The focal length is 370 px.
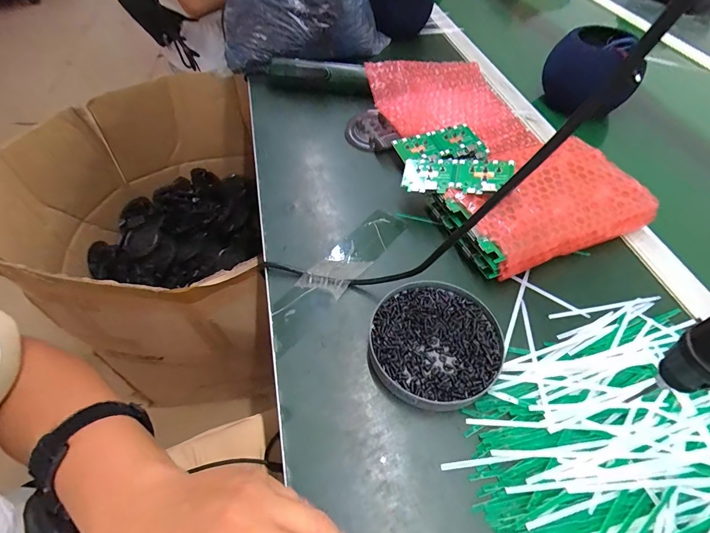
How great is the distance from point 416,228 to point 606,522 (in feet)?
0.972

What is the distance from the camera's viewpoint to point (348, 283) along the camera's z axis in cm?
37.2

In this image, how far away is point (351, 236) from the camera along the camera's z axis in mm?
416

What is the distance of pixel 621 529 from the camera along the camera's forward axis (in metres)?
0.249

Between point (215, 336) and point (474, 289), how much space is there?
1.557 feet

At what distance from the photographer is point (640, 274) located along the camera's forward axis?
0.399 meters

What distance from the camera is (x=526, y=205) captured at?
0.386 m

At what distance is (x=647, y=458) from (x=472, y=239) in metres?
0.216

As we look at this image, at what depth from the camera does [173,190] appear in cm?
99.6

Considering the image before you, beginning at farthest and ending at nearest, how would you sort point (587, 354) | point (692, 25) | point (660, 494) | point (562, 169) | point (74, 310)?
point (692, 25), point (74, 310), point (562, 169), point (587, 354), point (660, 494)

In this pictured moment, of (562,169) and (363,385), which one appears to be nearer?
(363,385)

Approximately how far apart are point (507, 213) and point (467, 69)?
12.59 inches

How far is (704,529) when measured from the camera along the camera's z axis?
0.823 ft

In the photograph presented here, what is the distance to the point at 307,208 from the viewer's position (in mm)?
458

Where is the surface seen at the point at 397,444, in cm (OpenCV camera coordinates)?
(3.3, 13.6, 28.6)

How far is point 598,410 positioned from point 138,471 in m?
0.343

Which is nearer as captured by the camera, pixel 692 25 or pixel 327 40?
pixel 327 40

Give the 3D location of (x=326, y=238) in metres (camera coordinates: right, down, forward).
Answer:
(-0.032, -0.032, 0.420)

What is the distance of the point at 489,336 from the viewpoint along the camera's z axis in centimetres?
32.2

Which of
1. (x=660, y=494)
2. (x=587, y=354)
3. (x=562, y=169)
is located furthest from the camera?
(x=562, y=169)

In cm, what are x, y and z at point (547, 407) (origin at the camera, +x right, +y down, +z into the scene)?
(15.2, 11.1, 29.3)

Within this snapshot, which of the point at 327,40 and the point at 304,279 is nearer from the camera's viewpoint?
the point at 304,279
